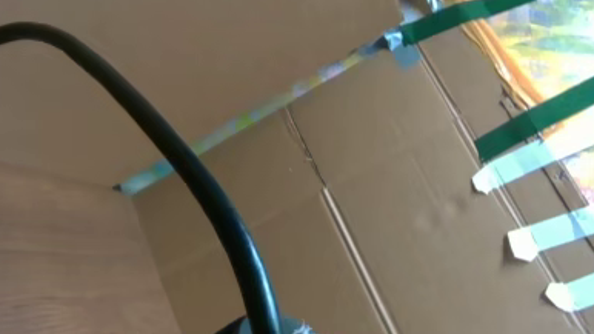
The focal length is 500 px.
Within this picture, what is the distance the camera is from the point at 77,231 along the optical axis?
97.2 centimetres

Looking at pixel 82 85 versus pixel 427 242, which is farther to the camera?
pixel 427 242

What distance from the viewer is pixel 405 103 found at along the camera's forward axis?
1.057 m

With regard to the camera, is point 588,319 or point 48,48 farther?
point 588,319

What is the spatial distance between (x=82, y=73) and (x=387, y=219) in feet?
2.051

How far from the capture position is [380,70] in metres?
1.088

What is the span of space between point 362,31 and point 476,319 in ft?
1.978

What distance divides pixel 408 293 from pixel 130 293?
570 mm

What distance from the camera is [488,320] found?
92.9 cm

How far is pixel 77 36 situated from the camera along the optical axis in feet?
2.291

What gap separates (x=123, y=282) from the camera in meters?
1.021

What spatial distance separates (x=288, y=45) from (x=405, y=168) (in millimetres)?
341

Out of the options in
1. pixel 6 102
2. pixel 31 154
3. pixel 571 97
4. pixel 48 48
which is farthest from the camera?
pixel 571 97

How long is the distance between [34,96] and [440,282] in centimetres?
78.9

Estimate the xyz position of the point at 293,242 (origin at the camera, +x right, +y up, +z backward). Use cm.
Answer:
(-0.9, -16.3, -107.1)

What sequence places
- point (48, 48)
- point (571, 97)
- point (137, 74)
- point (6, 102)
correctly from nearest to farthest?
point (48, 48) → point (6, 102) → point (137, 74) → point (571, 97)

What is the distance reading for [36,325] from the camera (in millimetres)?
764

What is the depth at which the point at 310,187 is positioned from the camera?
108.3cm

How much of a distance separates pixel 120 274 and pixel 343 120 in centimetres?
57.4

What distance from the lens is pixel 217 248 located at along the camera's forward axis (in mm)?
1125

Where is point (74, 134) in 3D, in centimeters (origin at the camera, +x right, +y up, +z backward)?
(-40.6, 5.9, -90.5)

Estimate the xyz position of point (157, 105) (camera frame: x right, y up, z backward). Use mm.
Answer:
(-259, 114, -931)

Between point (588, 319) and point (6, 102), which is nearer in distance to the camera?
point (6, 102)
